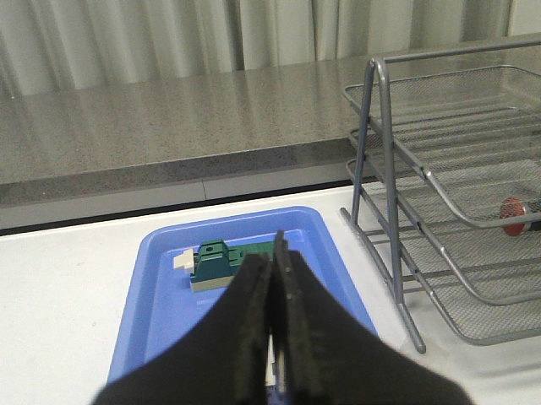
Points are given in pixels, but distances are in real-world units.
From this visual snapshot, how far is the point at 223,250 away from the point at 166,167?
22.1 cm

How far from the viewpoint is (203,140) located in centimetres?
74.3

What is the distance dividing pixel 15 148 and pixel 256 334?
87.9 centimetres

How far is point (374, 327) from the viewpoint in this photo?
0.420 metres

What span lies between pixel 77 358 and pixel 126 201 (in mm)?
300

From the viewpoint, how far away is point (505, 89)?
2.015 ft

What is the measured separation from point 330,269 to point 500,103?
35.3 centimetres

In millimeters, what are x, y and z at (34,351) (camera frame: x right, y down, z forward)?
(-269, 190, 474)

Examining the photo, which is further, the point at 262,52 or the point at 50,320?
the point at 262,52

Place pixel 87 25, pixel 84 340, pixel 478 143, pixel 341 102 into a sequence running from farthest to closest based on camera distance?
pixel 87 25 → pixel 341 102 → pixel 478 143 → pixel 84 340

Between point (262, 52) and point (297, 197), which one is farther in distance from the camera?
point (262, 52)

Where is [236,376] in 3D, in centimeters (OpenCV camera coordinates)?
(-0.5, 2.9, 6.3)

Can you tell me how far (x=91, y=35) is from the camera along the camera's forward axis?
1122mm

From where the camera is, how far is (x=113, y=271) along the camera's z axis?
1.932ft

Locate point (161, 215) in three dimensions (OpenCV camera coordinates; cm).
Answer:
(-18.8, 5.4, 70.9)

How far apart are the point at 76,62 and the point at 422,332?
1.078 metres

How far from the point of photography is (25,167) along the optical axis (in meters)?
0.707

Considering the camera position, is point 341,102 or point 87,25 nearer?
point 341,102

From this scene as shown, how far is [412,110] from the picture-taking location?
1.986 ft

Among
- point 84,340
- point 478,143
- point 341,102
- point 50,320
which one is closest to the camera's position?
point 84,340

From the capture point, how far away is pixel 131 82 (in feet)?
3.792

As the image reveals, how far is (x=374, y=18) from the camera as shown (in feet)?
3.814

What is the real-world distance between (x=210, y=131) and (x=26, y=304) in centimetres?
40.2
